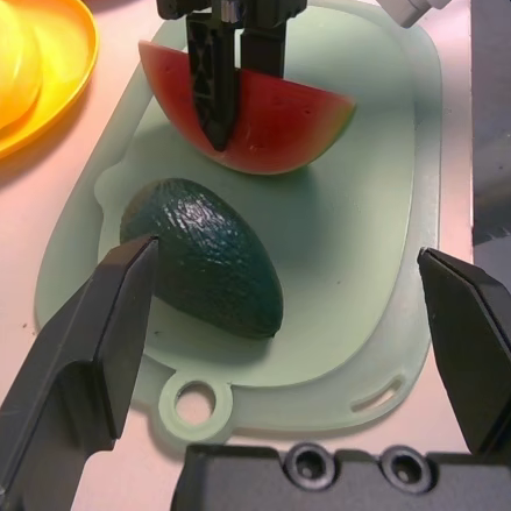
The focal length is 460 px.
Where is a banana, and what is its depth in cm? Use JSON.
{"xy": [12, 75], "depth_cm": 28.4}
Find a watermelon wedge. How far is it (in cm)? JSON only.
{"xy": [289, 121], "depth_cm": 21.6}
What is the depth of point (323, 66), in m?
0.32
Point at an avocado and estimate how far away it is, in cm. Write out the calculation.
Pixel: (217, 271)
Opposite edges: (136, 193), (275, 332)
Apparent size = √((275 − 136)² + (332 − 193)²) = 197 px
Physical size ≈ 8.6 cm
Depth = focal length × physical size / apparent size = 460 × 8.6 / 197 = 20.1 cm
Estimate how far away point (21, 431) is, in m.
0.07
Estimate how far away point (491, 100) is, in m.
1.20
